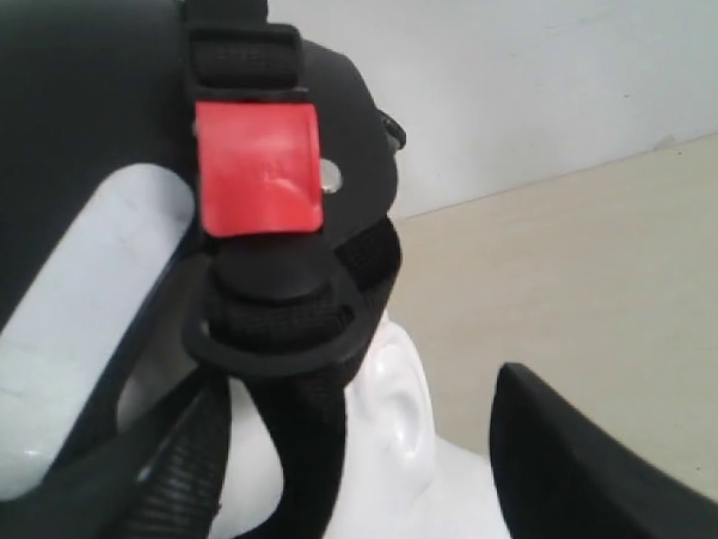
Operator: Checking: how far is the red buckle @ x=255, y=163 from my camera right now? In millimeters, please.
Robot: 105 millimeters
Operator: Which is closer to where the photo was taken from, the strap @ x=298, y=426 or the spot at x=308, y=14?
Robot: The strap @ x=298, y=426
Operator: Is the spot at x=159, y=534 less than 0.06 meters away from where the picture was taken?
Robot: No
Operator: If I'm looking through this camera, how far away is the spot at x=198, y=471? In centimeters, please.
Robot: 9.9 centimeters
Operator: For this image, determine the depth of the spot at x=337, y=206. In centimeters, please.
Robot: 12.0 centimeters
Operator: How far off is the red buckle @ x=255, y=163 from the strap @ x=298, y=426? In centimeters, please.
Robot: 4.8 centimeters
